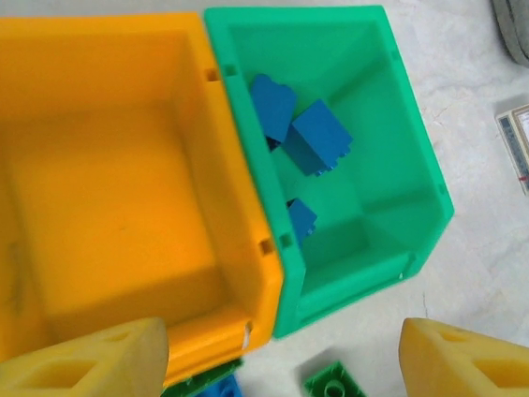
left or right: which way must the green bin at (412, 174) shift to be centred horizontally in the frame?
Left
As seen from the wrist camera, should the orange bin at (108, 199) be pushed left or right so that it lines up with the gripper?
Right
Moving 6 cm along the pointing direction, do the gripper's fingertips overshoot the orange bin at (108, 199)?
No
